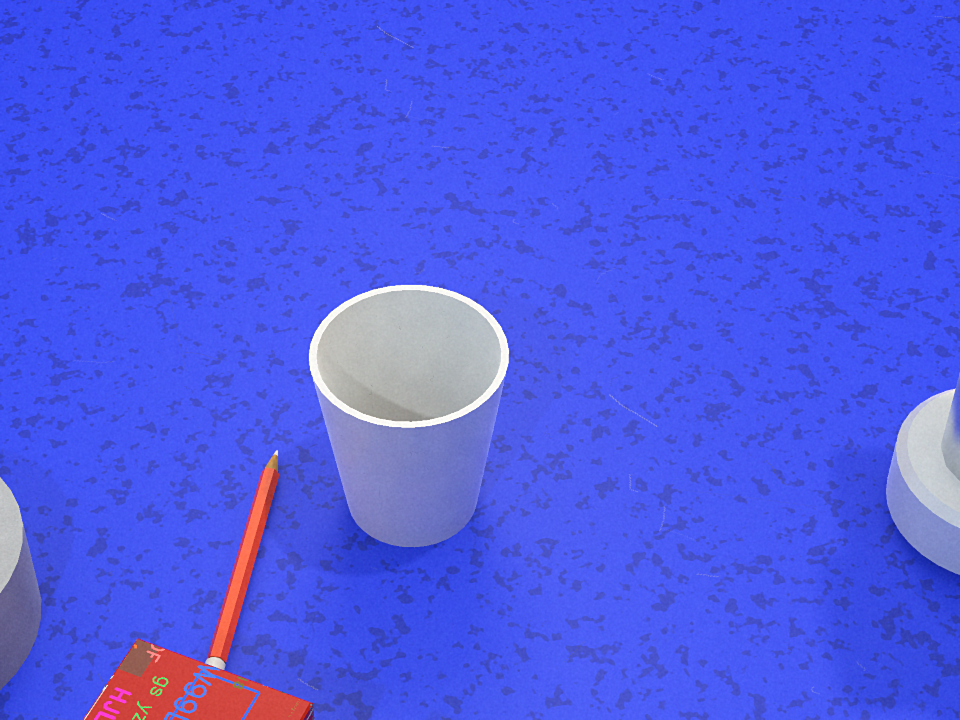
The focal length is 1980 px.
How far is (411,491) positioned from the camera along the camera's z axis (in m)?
0.79

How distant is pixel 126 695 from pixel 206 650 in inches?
4.26

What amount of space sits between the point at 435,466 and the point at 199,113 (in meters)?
0.33

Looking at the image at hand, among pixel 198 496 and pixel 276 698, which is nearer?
pixel 276 698

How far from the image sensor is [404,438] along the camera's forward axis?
0.76 metres

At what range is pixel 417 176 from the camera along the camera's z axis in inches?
39.13

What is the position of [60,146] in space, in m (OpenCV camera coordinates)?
(-0.213, -0.109, 1.008)

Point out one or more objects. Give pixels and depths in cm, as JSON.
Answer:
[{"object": "pencil", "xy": [243, 565], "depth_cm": 81.1}]

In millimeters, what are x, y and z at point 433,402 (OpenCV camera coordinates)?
(-20, 18, 845)

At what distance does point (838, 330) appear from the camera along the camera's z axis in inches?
36.21

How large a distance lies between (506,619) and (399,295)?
5.47 inches

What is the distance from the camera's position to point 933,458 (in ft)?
2.68

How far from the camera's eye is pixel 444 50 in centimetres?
106.7

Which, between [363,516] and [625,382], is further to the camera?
[625,382]

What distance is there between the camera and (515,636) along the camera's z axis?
796mm

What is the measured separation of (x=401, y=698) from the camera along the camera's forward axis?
77.5cm

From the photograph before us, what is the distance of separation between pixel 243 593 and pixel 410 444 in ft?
0.33

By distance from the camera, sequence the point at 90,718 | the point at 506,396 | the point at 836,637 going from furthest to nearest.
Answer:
the point at 506,396 → the point at 836,637 → the point at 90,718
